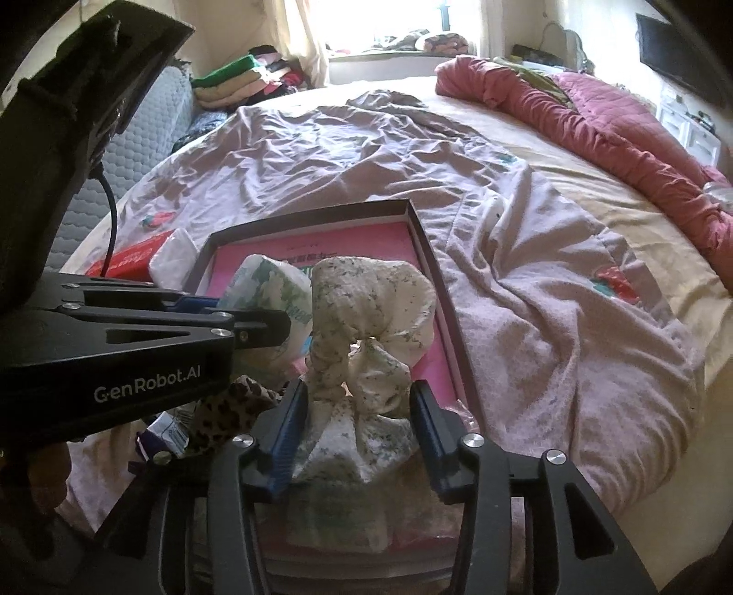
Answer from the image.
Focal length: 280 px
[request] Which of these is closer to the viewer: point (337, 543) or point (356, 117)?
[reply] point (337, 543)
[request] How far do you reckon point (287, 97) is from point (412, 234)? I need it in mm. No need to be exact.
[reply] ~1525mm
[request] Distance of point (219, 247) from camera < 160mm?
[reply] no
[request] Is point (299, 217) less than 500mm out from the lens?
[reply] yes
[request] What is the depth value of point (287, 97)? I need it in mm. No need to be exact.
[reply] ~1195mm
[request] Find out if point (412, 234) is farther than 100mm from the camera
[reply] yes
